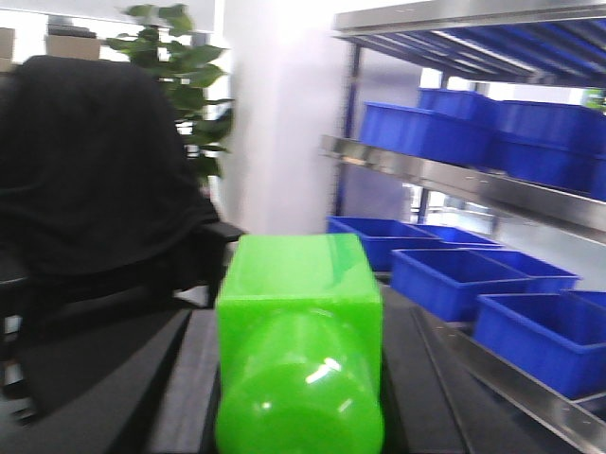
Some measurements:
The distance from the camera to the spot at pixel (133, 235) exceeds that to the green block @ (300, 284) by 113.1 centimetres.
Between the spot at pixel (279, 378) and the spot at pixel (138, 163), the greater distance from the camera belongs to the spot at pixel (138, 163).
Depth-wise, the spot at pixel (21, 211) exceeds the spot at pixel (296, 316) by 106.6 centimetres.
